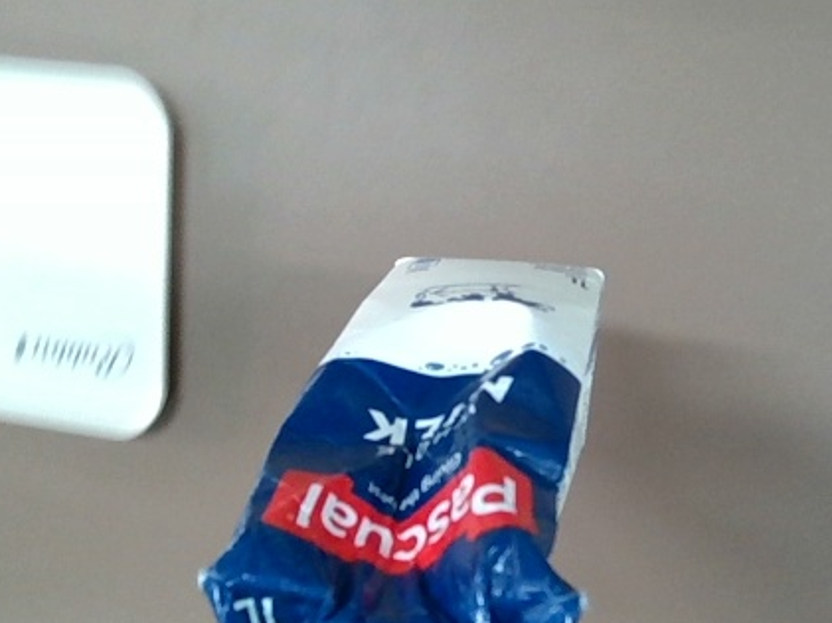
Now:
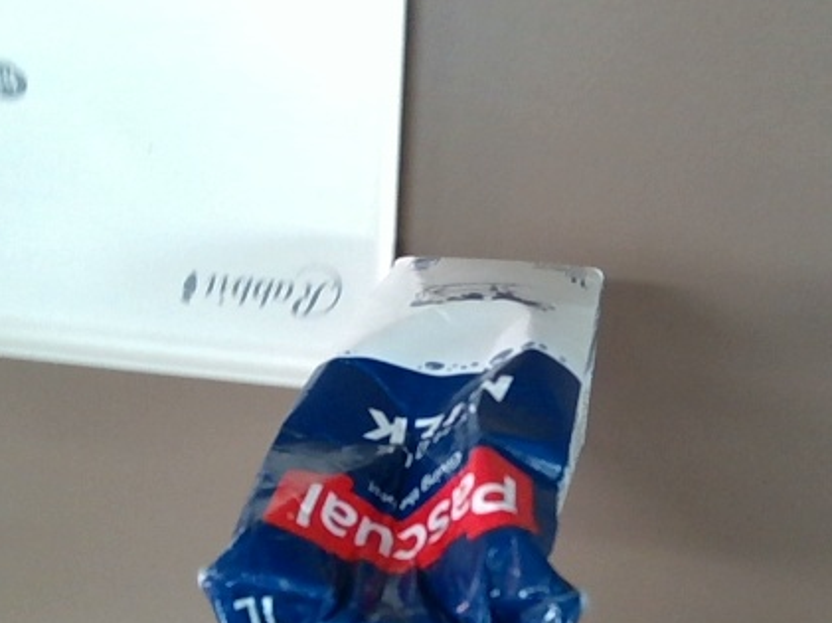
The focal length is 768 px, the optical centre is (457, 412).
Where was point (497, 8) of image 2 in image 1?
[238, 145]
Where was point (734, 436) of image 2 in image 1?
hidden
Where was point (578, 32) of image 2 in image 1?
[296, 163]
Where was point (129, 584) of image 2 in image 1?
out of view
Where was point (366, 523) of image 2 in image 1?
moved
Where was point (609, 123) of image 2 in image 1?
[323, 231]
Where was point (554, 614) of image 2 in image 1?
moved
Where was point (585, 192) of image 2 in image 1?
[310, 284]
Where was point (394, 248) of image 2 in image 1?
[169, 322]
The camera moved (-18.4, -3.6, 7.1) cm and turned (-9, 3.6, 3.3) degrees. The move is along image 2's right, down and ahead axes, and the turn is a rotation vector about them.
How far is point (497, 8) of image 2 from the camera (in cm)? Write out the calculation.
Match in image 1: (238, 145)
Lens distortion: small
Corrected for the turn = (238, 145) rotated by (9, -3.6, -3.3) degrees = (147, 9)
Shift in x = 147 - 497 = -350 px
Pixels from centre = 147 - 457 = -310 px
Depth = (focal length * move right - pixels from centre * move ahead) / shift = (768 * (-18.4) - (-310) * 7.1) / (-350) = (-14131.2 - (-2201)) / (-350) = -11930.2 / (-350) = 34.1 cm
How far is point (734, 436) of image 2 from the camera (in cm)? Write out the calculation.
Match in image 1: hidden, so can't triangulate
Depth by eye: about 40.6 cm
